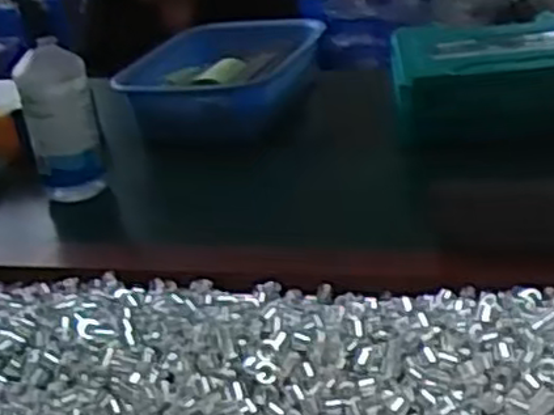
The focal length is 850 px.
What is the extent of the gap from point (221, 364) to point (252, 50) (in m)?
0.700

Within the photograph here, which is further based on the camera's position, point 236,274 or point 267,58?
point 267,58

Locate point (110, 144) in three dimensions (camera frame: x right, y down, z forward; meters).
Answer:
(-0.184, -0.069, 0.950)

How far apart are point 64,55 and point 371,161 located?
530 millimetres

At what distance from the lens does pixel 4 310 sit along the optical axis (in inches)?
24.91

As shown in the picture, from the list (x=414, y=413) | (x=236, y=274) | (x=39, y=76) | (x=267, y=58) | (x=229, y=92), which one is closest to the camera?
(x=414, y=413)

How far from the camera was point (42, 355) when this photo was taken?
1.629ft

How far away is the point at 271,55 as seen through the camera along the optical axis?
3.537 ft

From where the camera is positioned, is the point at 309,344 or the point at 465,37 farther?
the point at 465,37

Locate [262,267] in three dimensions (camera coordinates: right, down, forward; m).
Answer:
(-0.011, 0.048, 0.674)

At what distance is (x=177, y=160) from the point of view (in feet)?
3.373

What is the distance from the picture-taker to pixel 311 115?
3.823 feet

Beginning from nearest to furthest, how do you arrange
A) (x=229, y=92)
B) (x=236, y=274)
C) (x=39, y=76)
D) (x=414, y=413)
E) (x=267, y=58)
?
(x=414, y=413), (x=236, y=274), (x=39, y=76), (x=229, y=92), (x=267, y=58)

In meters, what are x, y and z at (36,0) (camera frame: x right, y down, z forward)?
(-0.220, -0.189, 0.796)

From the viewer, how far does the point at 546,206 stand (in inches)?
25.07

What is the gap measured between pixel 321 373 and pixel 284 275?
0.194m

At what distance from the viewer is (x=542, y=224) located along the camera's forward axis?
0.636 metres

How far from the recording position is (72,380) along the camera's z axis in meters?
0.483

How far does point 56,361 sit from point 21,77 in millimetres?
423

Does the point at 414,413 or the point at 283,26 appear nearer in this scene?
the point at 414,413

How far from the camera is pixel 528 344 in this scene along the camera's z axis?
0.464 metres

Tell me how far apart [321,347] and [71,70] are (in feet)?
1.615
